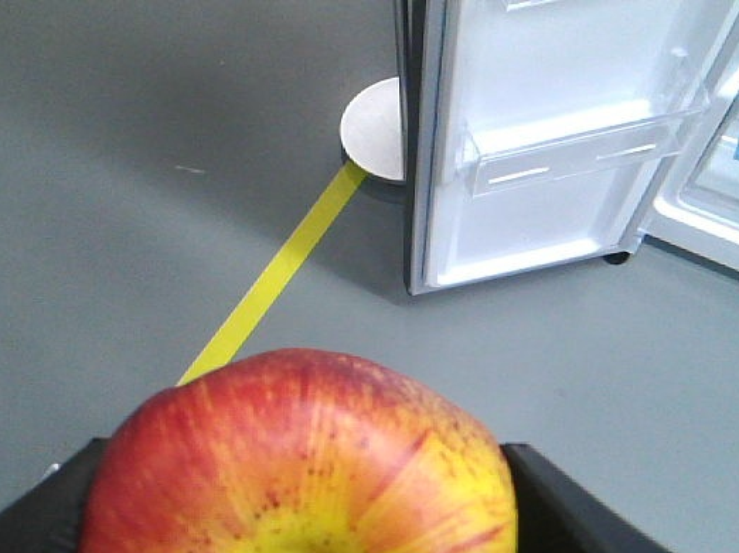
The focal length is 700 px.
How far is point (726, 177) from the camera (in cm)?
111.3
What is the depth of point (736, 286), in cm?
120.1
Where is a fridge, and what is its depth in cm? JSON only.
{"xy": [575, 127], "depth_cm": 86.4}
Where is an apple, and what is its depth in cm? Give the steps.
Pixel: (298, 516)
Opposite edges: (84, 514), (516, 514)
Apparent size = 516 − 84 = 432 px
True size ≈ 6.0 cm
Depth = focal length × true size ÷ apparent size = 700 × 6.0 ÷ 432 = 9.7 cm
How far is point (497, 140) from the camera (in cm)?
86.0
